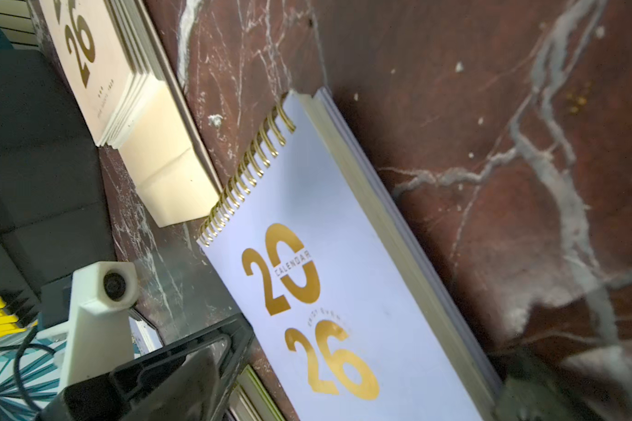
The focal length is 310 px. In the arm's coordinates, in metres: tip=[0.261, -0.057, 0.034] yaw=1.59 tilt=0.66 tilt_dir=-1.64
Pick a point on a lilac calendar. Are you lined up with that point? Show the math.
Lilac calendar: at (347, 298)
Going straight down, the gripper lands at: (387, 335)
Offset right in the image ≈ -0.018 m
Offset up in the image ≈ 0.003 m
Image right, in the arm's axes = (cos(yaw), sin(yaw)) = (cos(1.59), sin(1.59)) = (-0.019, 1.000)
Image up, in the arm's axes = (-sin(yaw), cos(yaw)) = (-1.000, -0.019)
Move = offset right · image right + offset up · image up = -0.018 · (-0.019, 1.000) + 0.003 · (-1.000, -0.019) = (-0.003, -0.018) m
Goal = tip + move = (0.261, -0.057) + (-0.003, -0.018) = (0.258, -0.075) m
Distance to move = √((-0.003)² + (-0.018)²) = 0.018 m
Lined up (within 0.02 m)? 0.018 < 0.02, so yes
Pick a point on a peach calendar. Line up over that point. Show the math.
Peach calendar: at (85, 37)
Going straight down, the gripper lands at: (387, 335)
Offset right in the image ≈ -0.229 m
Offset up in the image ≈ 0.087 m
Image right, in the arm's axes = (cos(yaw), sin(yaw)) = (cos(1.59), sin(1.59)) = (-0.019, 1.000)
Image up, in the arm's axes = (-sin(yaw), cos(yaw)) = (-1.000, -0.019)
Move = offset right · image right + offset up · image up = -0.229 · (-0.019, 1.000) + 0.087 · (-1.000, -0.019) = (-0.083, -0.231) m
Goal = tip + move = (0.261, -0.057) + (-0.083, -0.231) = (0.178, -0.288) m
Distance to move = √((-0.083)² + (-0.231)²) = 0.245 m
Lined up before moving (within 0.02 m)? 0.245 ≥ 0.02, so no
